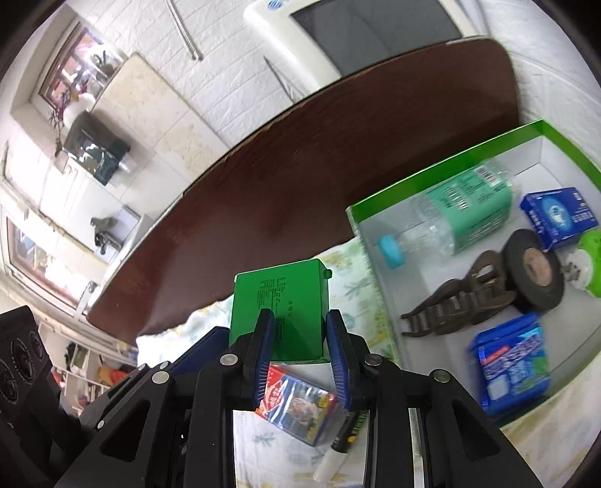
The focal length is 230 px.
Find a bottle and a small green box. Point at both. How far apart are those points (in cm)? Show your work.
Bottle: pixel (472, 204), depth ~ 14.3 cm
Small green box: pixel (295, 288), depth ~ 12.5 cm
Gap in the image plane ~ 15.3 cm
Depth gap = 14.3 - 12.5 = 1.8 cm
Total distance = sqrt(gap in the image plane**2 + depth gap**2) = sqrt(15.3**2 + 1.8**2) = 15.4 cm
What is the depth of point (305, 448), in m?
0.167
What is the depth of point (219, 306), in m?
0.309
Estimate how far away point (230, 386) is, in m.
0.069
